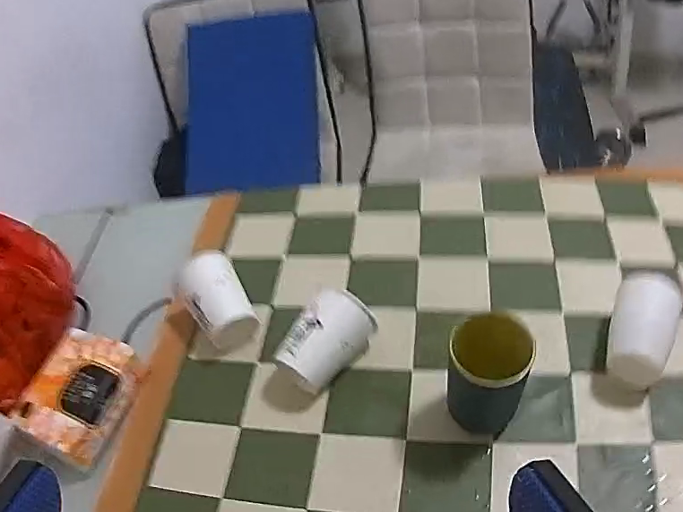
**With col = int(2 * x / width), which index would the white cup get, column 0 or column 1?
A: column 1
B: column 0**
B

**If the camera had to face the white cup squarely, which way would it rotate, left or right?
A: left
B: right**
A

